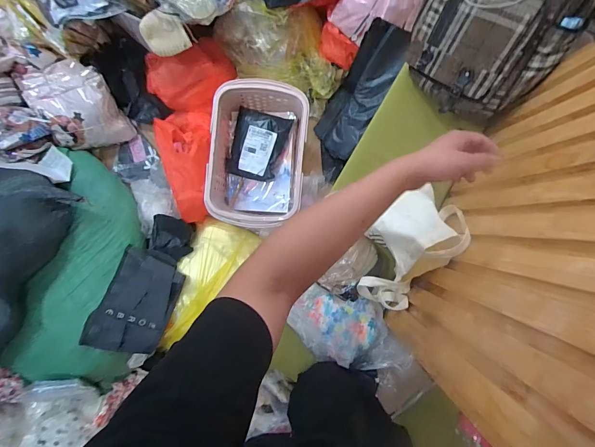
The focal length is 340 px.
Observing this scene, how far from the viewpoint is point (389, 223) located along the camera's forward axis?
2.517 feet

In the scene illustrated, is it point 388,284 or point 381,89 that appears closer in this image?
point 388,284

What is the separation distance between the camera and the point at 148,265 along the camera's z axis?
117.4 cm

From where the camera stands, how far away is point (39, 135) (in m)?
1.22

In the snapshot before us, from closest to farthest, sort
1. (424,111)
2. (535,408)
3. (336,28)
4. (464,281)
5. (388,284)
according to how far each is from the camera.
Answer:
1. (535,408)
2. (464,281)
3. (388,284)
4. (424,111)
5. (336,28)

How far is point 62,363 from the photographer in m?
1.16

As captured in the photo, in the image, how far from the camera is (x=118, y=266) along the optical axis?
120.3cm

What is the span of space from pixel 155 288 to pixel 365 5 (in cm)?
116.3

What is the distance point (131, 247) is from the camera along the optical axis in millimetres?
1157

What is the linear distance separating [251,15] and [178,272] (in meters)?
0.89

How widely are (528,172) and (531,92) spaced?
0.27 meters

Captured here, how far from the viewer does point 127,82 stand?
126.8 centimetres

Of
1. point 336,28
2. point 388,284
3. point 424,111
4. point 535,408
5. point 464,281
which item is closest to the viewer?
point 535,408

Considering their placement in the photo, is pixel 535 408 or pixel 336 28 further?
pixel 336 28

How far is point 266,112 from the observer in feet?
4.00

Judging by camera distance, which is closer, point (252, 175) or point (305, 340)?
point (305, 340)

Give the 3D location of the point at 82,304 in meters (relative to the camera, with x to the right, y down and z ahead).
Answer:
(-0.710, 0.266, 1.135)

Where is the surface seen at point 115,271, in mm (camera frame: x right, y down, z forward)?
(-643, 169, 1216)

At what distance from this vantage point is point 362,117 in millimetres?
1237

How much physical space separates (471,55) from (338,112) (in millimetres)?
539

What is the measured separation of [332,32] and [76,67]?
88.4 cm

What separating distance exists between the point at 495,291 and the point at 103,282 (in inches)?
46.57

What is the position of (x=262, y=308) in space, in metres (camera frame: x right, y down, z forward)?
(-0.037, 0.091, 0.368)
